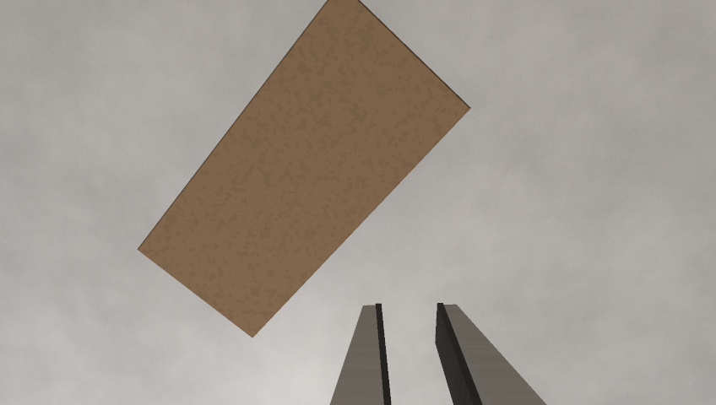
How deep is the box at x=303, y=164 relative to the fingertips, in the gripper's pointing direction, in millimeters? No need to be exact. Answer: 94 mm.
left or right to line up w/ the box at x=303, y=164? Answer: Left.
From the tips of the fingers, how far is it to the spot at pixel x=36, y=183, in millimeters? No need to be exact. Answer: 238 mm.
Give the distance from the end effector fingertips to the spot at pixel x=79, y=180. In millimeters, please. No need to be exact. Answer: 215 mm.
How far does the spot at pixel x=48, y=0 sit from the gripper fingertips, in millimeters? No need to be exact. Answer: 237 mm.
